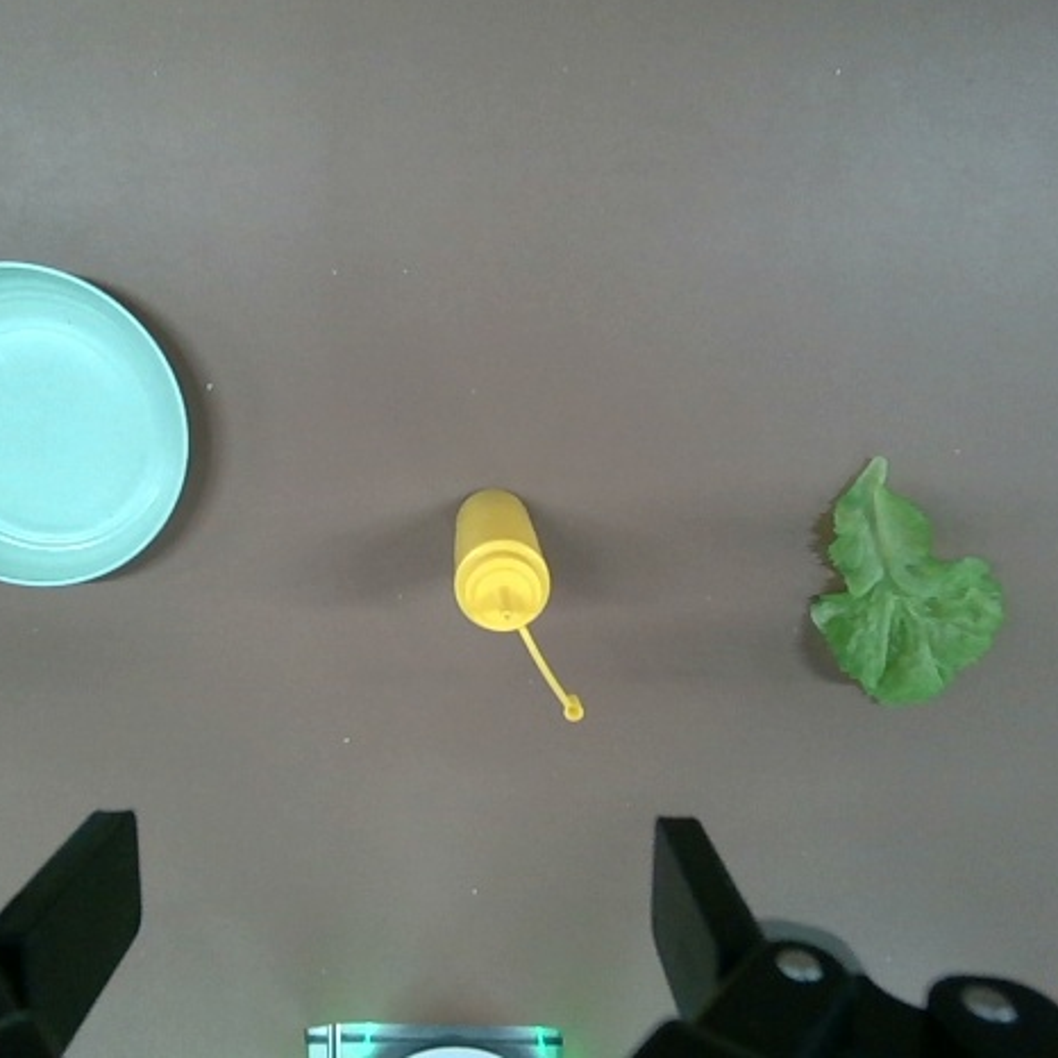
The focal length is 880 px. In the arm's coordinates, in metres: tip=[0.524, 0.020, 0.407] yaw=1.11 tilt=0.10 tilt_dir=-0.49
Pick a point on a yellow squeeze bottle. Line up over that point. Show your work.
Yellow squeeze bottle: pixel (505, 582)
Where the gripper would land: (440, 472)
Gap right in the picture ≈ 0.033 m
Gap up in the picture ≈ -0.029 m
Picture right, in the arm's axes = (cos(yaw), sin(yaw)) = (cos(1.11), sin(1.11)) = (0.445, 0.896)
Picture up, in the arm's axes = (-sin(yaw), cos(yaw)) = (-0.896, 0.445)
Move = gap right * picture right + gap up * picture up = 0.033 * (0.445, 0.896) + (-0.029) * (-0.896, 0.445) = (0.041, 0.017) m
Target = tip + move = (0.524, 0.020) + (0.041, 0.017) = (0.565, 0.037) m
Length of the move = sqrt(0.041^2 + 0.017^2) = 0.044 m
Lined up already (within 0.02 m)? 0.044 >= 0.02, so no
